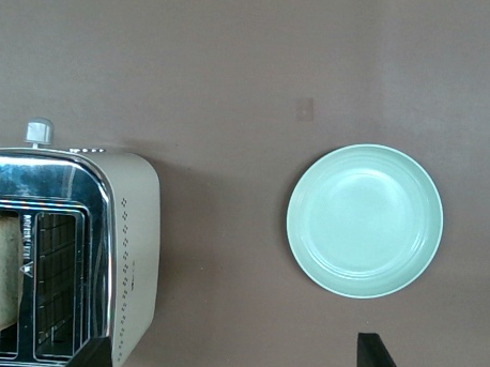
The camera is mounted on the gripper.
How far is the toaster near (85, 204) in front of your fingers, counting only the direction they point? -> 206 millimetres.
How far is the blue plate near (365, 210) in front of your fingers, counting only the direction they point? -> 380 millimetres.
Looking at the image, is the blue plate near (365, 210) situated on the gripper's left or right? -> Right.
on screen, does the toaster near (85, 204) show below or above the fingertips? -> Above.
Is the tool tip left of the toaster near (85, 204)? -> No.
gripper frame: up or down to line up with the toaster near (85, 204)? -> Up.
